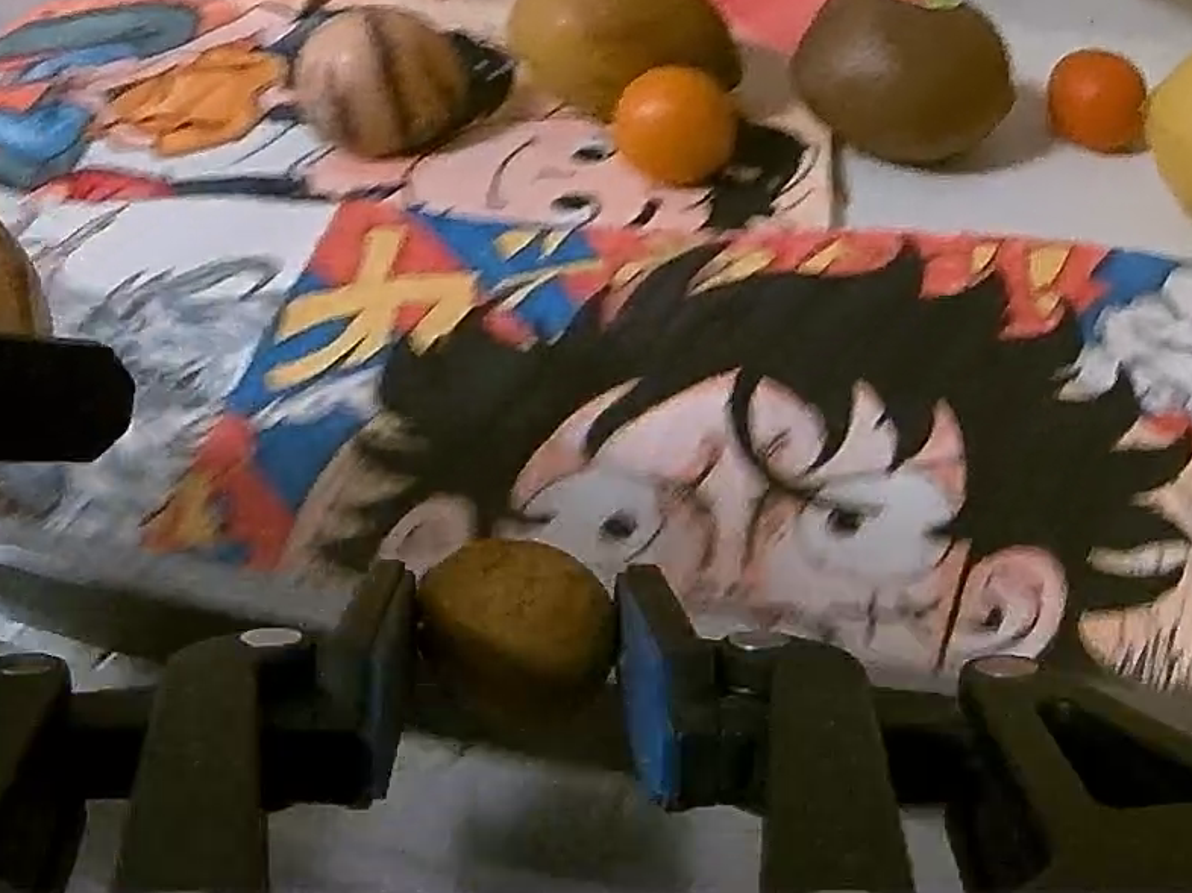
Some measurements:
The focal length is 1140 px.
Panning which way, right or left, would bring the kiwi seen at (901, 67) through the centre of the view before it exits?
Right
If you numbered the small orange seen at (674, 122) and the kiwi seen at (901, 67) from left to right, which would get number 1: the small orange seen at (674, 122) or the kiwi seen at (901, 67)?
The small orange
